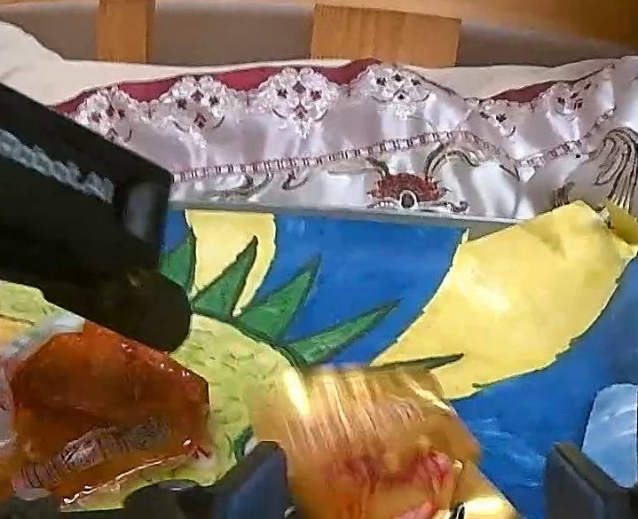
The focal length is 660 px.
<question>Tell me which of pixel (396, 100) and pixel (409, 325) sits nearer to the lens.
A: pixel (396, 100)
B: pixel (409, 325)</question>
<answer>B: pixel (409, 325)</answer>
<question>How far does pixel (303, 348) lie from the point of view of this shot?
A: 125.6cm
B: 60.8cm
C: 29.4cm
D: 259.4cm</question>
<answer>C: 29.4cm</answer>
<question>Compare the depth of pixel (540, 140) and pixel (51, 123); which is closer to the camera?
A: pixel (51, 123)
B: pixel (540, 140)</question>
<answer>A: pixel (51, 123)</answer>
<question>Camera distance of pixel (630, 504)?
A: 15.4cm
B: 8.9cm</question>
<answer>B: 8.9cm</answer>
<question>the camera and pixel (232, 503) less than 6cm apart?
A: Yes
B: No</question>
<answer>B: No</answer>
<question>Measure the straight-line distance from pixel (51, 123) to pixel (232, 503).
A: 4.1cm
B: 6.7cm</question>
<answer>B: 6.7cm</answer>
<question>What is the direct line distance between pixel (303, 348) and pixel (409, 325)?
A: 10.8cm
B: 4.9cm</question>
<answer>B: 4.9cm</answer>
